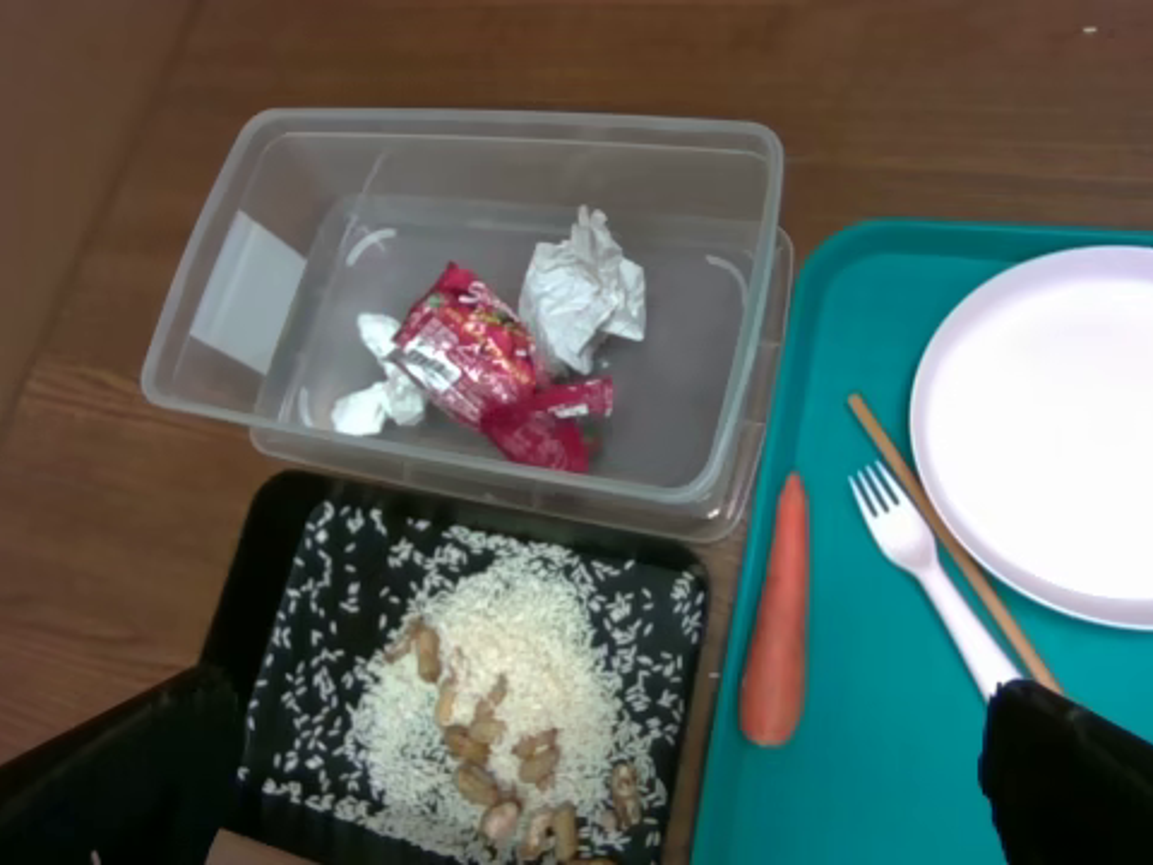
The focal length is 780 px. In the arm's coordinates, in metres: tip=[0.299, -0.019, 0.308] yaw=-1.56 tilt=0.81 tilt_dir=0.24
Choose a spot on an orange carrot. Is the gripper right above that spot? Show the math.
Orange carrot: pixel (774, 659)
Spot straight below the gripper: (752, 705)
Offset right in the picture: about 0.011 m
Offset up in the picture: about 0.020 m
Picture right, in the arm's axes = (cos(yaw), sin(yaw)) = (cos(-1.56), sin(-1.56)) = (0.011, -1.000)
Picture up, in the arm's axes = (-sin(yaw), cos(yaw)) = (1.000, 0.011)
Move = offset right * picture right + offset up * picture up = 0.011 * (0.011, -1.000) + 0.020 * (1.000, 0.011) = (0.020, -0.011) m
Goal = tip + move = (0.299, -0.019) + (0.020, -0.011) = (0.319, -0.030) m
Distance to move = sqrt(0.020^2 + (-0.011)^2) = 0.023 m
Lined up (within 0.02 m)? 0.023 >= 0.02, so no
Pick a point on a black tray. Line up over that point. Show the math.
Black tray: pixel (301, 830)
Spot straight below the gripper: (752, 705)
Offset right in the picture: about -0.245 m
Offset up in the picture: about -0.067 m
Picture right, in the arm's axes = (cos(yaw), sin(yaw)) = (cos(-1.56), sin(-1.56)) = (0.011, -1.000)
Picture up, in the arm's axes = (-sin(yaw), cos(yaw)) = (1.000, 0.011)
Move = offset right * picture right + offset up * picture up = -0.245 * (0.011, -1.000) + (-0.067) * (1.000, 0.011) = (-0.070, 0.244) m
Goal = tip + move = (0.299, -0.019) + (-0.070, 0.244) = (0.229, 0.225) m
Distance to move = sqrt((-0.070)^2 + 0.244^2) = 0.254 m
Lined up before the move (within 0.02 m)? 0.254 >= 0.02, so no
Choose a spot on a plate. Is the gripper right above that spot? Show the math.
Plate: pixel (1144, 436)
Spot straight below the gripper: (752, 705)
Offset right in the picture: about 0.191 m
Offset up in the picture: about 0.123 m
Picture right, in the arm's axes = (cos(yaw), sin(yaw)) = (cos(-1.56), sin(-1.56)) = (0.011, -1.000)
Picture up, in the arm's axes = (-sin(yaw), cos(yaw)) = (1.000, 0.011)
Move = offset right * picture right + offset up * picture up = 0.191 * (0.011, -1.000) + 0.123 * (1.000, 0.011) = (0.125, -0.190) m
Goal = tip + move = (0.299, -0.019) + (0.125, -0.190) = (0.424, -0.209) m
Distance to move = sqrt(0.125^2 + (-0.190)^2) = 0.227 m
Lined up (within 0.02 m)? 0.227 >= 0.02, so no
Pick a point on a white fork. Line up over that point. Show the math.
White fork: pixel (897, 527)
Spot straight below the gripper: (752, 705)
Offset right in the picture: about 0.073 m
Offset up in the picture: about 0.083 m
Picture right, in the arm's axes = (cos(yaw), sin(yaw)) = (cos(-1.56), sin(-1.56)) = (0.011, -1.000)
Picture up, in the arm's axes = (-sin(yaw), cos(yaw)) = (1.000, 0.011)
Move = offset right * picture right + offset up * picture up = 0.073 * (0.011, -1.000) + 0.083 * (1.000, 0.011) = (0.084, -0.072) m
Goal = tip + move = (0.299, -0.019) + (0.084, -0.072) = (0.383, -0.091) m
Distance to move = sqrt(0.084^2 + (-0.072)^2) = 0.111 m
Lined up before the move (within 0.02 m)? 0.111 >= 0.02, so no
